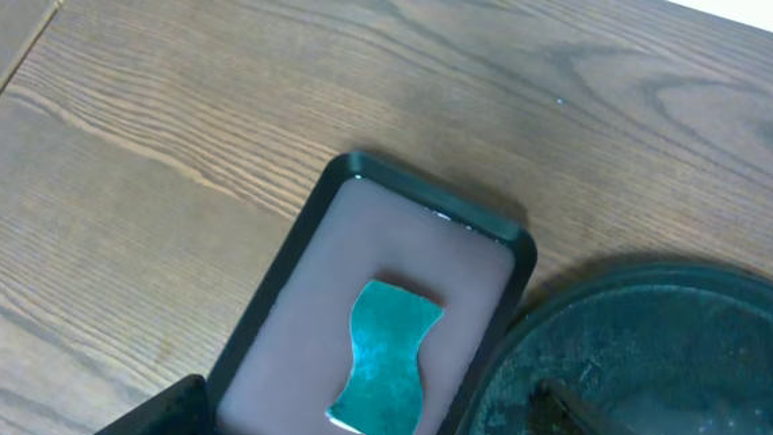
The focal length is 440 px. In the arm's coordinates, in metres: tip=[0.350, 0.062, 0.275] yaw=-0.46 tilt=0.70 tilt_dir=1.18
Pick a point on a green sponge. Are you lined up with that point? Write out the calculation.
Green sponge: at (375, 408)
Spot straight below the gripper: (383, 365)
Error right in the image: about -0.006 m
Error up in the image: about -0.032 m
Image right, in the arm's axes = (cos(yaw), sin(yaw)) = (cos(-0.46), sin(-0.46)) = (0.896, -0.444)
Image up, in the arm's axes = (-sin(yaw), cos(yaw)) = (0.444, 0.896)
Move = error right * image right + error up * image up = -0.006 * (0.896, -0.444) + (-0.032) * (0.444, 0.896) = (-0.020, -0.026) m
Goal = tip + move = (0.350, 0.062) + (-0.020, -0.026) = (0.330, 0.036) m
Length of the move = sqrt((-0.020)^2 + (-0.026)^2) = 0.033 m
Lined up (within 0.02 m)? 0.033 >= 0.02, so no
